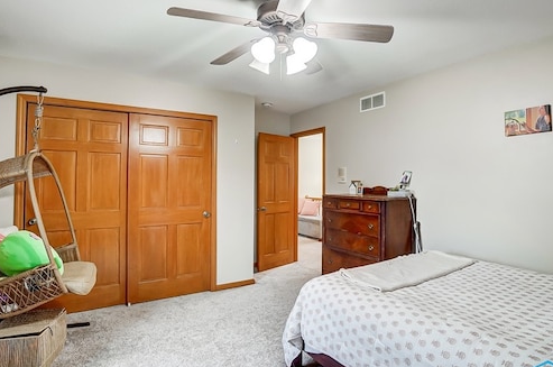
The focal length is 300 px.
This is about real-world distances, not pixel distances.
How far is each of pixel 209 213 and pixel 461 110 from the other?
288 centimetres

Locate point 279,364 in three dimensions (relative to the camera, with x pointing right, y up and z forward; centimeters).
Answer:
(3, -124, 211)

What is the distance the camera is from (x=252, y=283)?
3.86m

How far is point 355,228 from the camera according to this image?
3.02m

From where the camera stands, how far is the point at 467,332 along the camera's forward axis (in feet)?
4.20

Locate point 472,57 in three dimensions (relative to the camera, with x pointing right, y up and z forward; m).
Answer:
(1.76, 1.13, 2.61)

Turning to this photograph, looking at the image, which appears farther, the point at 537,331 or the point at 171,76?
the point at 171,76

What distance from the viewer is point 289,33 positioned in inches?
67.7

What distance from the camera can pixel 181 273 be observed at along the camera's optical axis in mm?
3505

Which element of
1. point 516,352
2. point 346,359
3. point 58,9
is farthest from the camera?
point 58,9

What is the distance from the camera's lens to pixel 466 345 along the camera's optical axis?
1.24 m

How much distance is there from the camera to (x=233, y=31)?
2.19 meters

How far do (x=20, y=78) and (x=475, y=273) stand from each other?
13.4 feet

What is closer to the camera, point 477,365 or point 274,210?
point 477,365

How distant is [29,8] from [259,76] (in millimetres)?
1839

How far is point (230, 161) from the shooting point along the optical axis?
3.75m

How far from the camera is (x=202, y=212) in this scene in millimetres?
3620

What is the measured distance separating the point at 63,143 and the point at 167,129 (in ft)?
3.20

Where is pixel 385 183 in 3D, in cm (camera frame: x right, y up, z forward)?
(125, 0, 341)

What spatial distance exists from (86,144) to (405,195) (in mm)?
3250

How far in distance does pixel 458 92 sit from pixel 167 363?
129 inches

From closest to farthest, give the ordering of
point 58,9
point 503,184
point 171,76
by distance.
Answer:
point 58,9 < point 503,184 < point 171,76

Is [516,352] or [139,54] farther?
[139,54]
